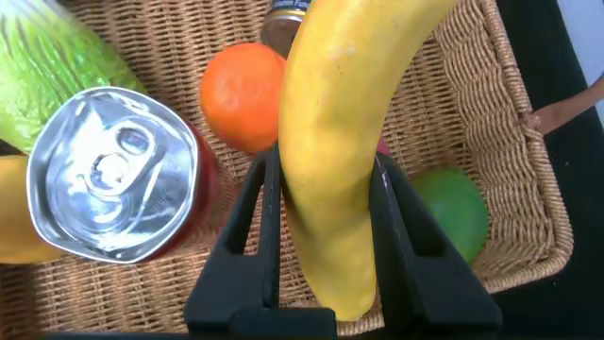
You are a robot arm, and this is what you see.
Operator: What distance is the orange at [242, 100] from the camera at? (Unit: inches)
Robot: ~7.2 in
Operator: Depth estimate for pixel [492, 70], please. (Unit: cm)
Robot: ~23.4 cm
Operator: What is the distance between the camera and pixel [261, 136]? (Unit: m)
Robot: ~0.195 m
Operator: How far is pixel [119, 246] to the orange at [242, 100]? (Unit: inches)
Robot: ~4.5 in
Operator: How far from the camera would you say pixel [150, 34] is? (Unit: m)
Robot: ~0.253 m
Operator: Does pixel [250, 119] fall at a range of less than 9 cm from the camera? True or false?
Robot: False
